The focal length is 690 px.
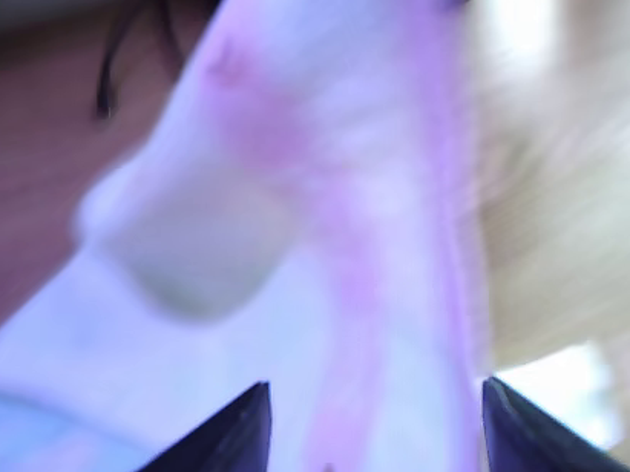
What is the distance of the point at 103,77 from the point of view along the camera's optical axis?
0.466 m

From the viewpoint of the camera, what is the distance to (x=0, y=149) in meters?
0.432

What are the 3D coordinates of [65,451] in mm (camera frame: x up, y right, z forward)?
(-88, -101, 287)

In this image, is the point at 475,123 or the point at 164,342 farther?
the point at 475,123

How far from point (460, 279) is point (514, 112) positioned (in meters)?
0.123

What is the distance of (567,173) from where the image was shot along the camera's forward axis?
1.146ft

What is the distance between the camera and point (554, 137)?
369 millimetres

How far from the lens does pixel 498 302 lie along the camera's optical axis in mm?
304

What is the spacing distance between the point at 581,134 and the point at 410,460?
0.678 feet

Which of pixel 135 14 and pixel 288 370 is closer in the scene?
pixel 288 370

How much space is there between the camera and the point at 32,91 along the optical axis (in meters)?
0.470

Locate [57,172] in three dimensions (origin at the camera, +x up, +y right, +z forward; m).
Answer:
(0.036, -0.147, 0.409)

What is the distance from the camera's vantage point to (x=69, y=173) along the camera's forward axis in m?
0.407

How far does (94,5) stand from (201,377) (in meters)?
0.352

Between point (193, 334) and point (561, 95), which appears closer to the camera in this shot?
point (193, 334)

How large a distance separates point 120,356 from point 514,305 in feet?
0.580

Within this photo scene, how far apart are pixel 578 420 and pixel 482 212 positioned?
116mm

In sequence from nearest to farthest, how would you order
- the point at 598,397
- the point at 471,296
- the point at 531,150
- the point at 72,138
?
1. the point at 598,397
2. the point at 471,296
3. the point at 531,150
4. the point at 72,138

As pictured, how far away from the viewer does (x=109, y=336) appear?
323mm

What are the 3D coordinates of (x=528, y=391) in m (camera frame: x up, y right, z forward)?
(-0.062, 0.086, 0.273)

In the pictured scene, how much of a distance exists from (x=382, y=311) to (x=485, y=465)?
0.256 feet

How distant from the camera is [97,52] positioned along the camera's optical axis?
0.491 meters

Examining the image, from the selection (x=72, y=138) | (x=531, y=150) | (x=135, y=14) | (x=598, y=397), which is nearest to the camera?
(x=598, y=397)
